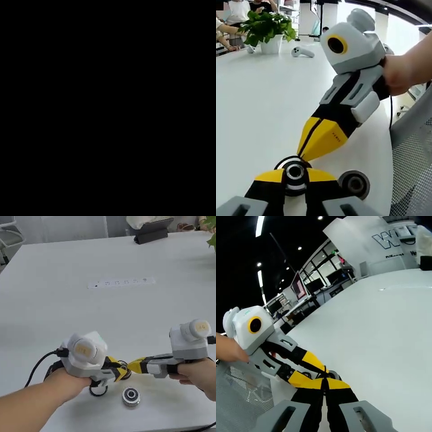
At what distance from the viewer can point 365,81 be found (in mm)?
132

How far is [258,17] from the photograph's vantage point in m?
0.513

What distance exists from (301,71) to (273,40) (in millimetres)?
396

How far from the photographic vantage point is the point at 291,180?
104mm

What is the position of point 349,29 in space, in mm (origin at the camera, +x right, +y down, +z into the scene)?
(35, -92, 122)

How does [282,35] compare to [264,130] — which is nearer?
[264,130]

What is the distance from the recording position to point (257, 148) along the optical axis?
0.150m

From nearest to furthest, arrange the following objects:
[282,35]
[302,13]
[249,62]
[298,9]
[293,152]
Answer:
[293,152] < [249,62] < [282,35] < [298,9] < [302,13]

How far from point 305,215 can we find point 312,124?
10.4 cm

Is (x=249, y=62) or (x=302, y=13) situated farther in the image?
(x=302, y=13)

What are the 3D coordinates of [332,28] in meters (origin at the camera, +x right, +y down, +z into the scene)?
(0.016, -0.101, 0.134)

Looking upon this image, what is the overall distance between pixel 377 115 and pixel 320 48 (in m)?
0.924

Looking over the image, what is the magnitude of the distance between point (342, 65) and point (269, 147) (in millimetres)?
156

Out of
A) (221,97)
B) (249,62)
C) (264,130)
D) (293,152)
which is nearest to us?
(293,152)

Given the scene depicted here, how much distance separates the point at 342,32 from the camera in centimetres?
12.7

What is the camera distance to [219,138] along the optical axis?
143mm

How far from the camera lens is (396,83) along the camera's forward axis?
15.4cm

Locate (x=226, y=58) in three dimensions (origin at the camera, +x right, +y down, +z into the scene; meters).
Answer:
(-0.676, -0.373, 0.623)

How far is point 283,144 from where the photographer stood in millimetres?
166

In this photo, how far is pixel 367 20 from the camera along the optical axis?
0.390 ft

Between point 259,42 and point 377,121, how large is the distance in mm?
752

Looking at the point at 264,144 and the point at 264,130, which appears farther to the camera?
the point at 264,130

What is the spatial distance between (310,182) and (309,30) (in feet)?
17.425
